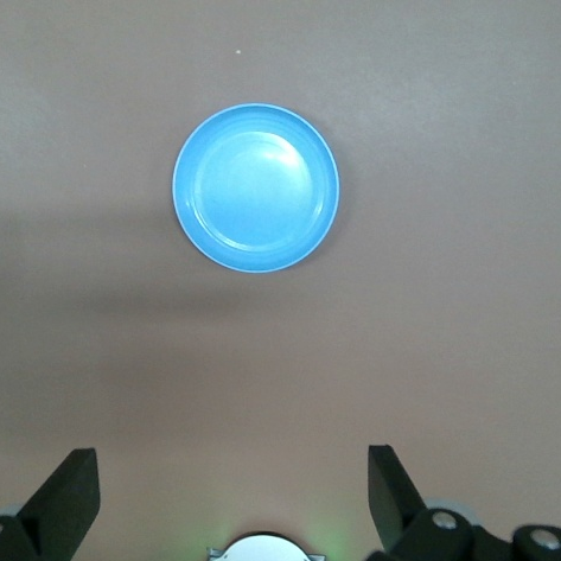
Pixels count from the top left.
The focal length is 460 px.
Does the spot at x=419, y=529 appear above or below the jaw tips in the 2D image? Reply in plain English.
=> In the 2D image, the spot at x=419, y=529 is below the jaw tips.
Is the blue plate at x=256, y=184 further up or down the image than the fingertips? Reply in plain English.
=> The blue plate at x=256, y=184 is further up in the image.
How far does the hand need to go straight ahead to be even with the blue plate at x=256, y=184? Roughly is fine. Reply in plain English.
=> The approach depth from the fingertips to the blue plate at x=256, y=184 is about 0.40 meters.
